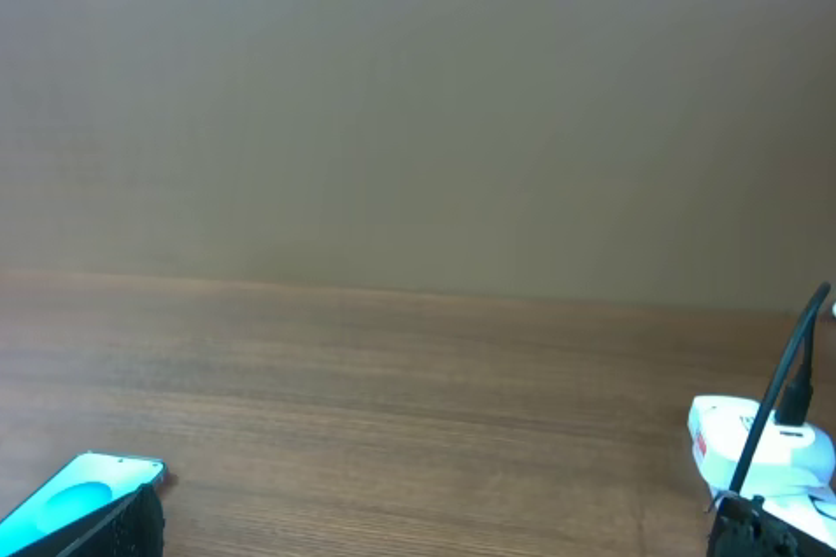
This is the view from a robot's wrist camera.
Input: Compared with the jaws, is the phone at (99, 479) on the left or the right?
Output: Left
Input: What is the remaining forward travel for the fingers to reach the phone at (99, 479), in centimeters?
Output: 20.9 cm
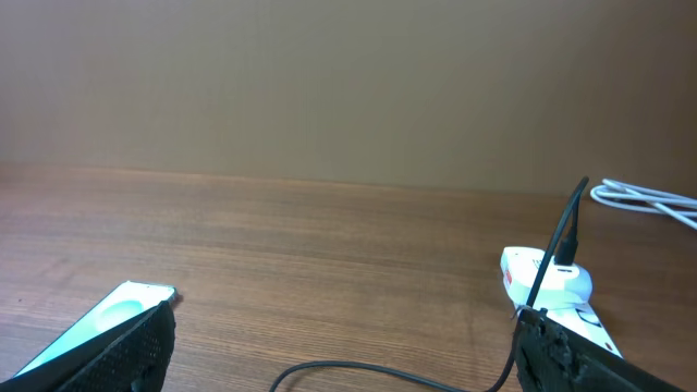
Input: Compared with the jaws, is the phone at (134, 297) on the left or the right?
Output: Left
Input: What is the remaining forward travel for the fingers to reach the phone at (134, 297), in centimeters?
Output: 21.0 cm
